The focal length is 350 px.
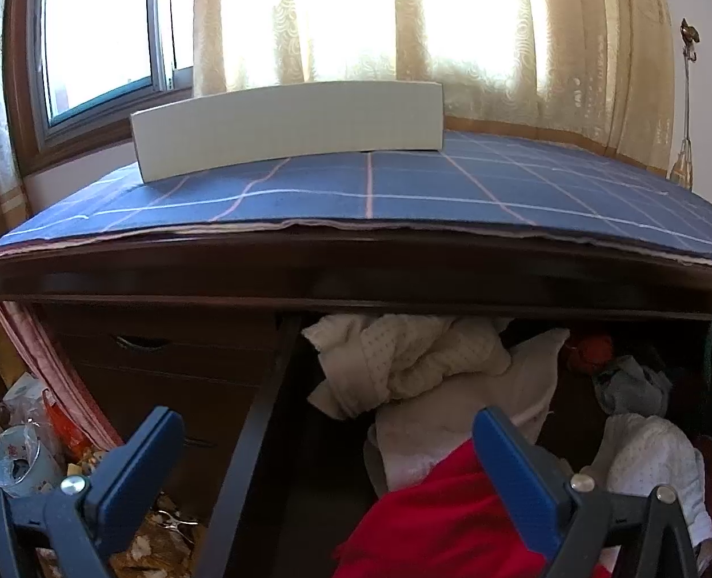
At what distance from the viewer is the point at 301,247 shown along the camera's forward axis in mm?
183

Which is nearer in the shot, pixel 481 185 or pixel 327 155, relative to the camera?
pixel 481 185

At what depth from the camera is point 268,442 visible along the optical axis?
0.516 feet

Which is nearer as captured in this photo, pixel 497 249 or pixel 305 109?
pixel 497 249

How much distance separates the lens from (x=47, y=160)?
2.435 feet

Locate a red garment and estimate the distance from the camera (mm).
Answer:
[440,537], 112 mm

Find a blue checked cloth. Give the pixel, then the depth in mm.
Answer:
(394, 188), 246 mm

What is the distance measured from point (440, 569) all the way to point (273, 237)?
0.179 m

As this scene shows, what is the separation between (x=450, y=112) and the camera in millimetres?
643

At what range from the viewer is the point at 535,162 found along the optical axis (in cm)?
39.4

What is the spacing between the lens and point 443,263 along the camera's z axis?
18.4cm

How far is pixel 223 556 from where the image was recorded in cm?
10.0

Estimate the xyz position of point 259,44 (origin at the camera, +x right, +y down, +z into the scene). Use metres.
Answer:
(-0.184, -0.507, 0.572)

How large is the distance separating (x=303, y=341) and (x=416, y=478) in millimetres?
111

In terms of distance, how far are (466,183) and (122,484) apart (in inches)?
11.25

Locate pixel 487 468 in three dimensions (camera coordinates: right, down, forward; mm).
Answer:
(44, 57, 97)

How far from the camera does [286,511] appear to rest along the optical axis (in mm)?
176

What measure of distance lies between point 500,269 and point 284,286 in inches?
4.92

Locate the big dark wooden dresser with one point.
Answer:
[177, 377]

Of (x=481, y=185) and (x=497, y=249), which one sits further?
(x=481, y=185)
